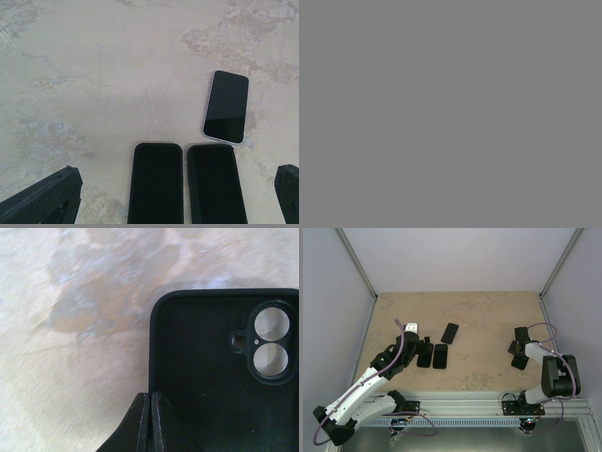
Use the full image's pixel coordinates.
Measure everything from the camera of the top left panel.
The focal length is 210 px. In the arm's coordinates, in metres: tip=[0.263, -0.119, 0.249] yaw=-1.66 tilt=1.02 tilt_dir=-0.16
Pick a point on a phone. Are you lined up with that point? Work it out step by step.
Phone: pixel (226, 106)
Going straight down, the gripper lands at: (161, 218)
Gap right in the picture ≈ 0.114 m
Gap up in the picture ≈ 0.181 m
Picture right, in the arm's axes = (cos(yaw), sin(yaw)) = (cos(-1.66), sin(-1.66)) = (-0.089, -0.996)
Picture up, in the arm's axes = (-sin(yaw), cos(yaw)) = (0.996, -0.089)
Move = gap right × picture right + gap up × picture up = 0.114 × (-0.089, -0.996) + 0.181 × (0.996, -0.089) = (0.170, -0.130) m
Goal = tip + move = (0.263, -0.119) + (0.170, -0.130) = (0.433, -0.249) m
Distance to move = √(0.170² + (-0.130)²) = 0.214 m
Lined up (within 0.02 m)? 0.214 ≥ 0.02, so no
